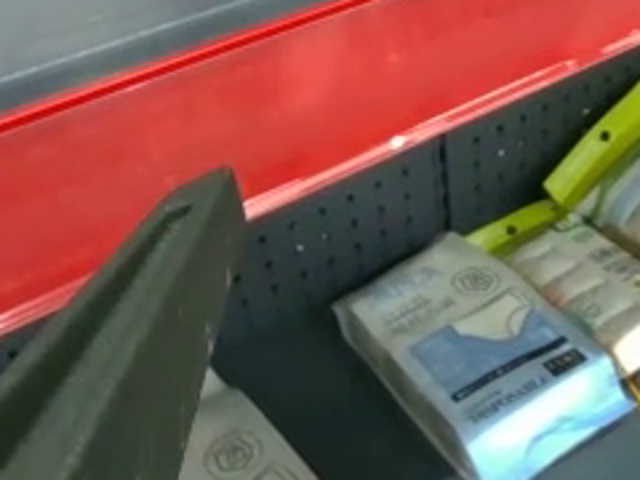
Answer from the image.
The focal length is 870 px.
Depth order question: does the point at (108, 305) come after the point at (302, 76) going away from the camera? no
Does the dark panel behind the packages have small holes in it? Yes, the dark panel is dotted with small holes.
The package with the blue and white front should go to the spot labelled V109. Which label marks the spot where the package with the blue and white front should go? It should go to the spot labelled V109.
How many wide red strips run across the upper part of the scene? There is one wide red strip.
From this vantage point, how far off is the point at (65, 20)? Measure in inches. Estimated at 8.5 inches.
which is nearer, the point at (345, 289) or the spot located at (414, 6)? Closer: the spot located at (414, 6)
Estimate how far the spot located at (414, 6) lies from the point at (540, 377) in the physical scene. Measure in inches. roughly 15.9 inches
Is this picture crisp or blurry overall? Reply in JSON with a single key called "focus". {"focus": "blurry"}
